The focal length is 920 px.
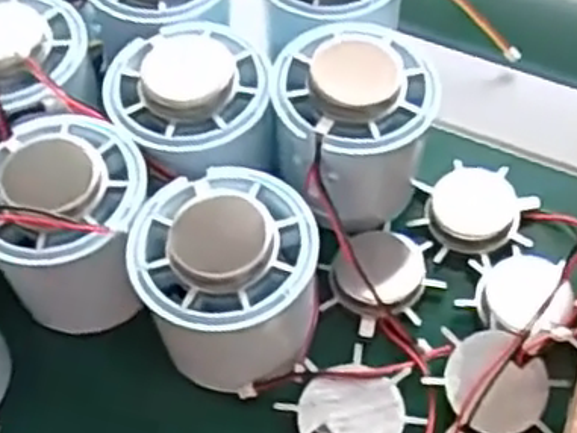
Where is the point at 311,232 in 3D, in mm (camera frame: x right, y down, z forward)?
(7, 5, 275)

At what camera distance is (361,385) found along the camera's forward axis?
0.955 ft

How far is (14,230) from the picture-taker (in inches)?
11.27

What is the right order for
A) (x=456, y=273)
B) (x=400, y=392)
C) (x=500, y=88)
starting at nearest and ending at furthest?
(x=400, y=392) → (x=456, y=273) → (x=500, y=88)

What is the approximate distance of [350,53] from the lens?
1.000ft

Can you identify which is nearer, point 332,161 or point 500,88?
point 332,161

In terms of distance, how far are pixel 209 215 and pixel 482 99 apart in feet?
0.498

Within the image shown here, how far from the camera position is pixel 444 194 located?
1.084 ft

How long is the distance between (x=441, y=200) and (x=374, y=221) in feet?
0.083

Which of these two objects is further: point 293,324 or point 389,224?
point 389,224

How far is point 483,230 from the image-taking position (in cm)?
32.3

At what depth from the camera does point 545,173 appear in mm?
332

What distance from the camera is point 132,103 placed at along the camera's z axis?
12.08 inches

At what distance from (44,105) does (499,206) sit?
161mm

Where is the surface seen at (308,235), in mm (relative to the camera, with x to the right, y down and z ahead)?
(6, 6, 274)

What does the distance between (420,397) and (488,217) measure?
0.075 metres

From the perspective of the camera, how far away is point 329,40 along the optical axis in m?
0.307

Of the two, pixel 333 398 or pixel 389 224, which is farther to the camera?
pixel 389 224

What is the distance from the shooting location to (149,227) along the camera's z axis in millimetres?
278

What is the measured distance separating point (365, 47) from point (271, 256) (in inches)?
3.31

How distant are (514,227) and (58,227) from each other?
0.508ft

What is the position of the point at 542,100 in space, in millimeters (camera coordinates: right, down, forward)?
(104, -47, 370)

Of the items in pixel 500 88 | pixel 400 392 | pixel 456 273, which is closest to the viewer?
pixel 400 392
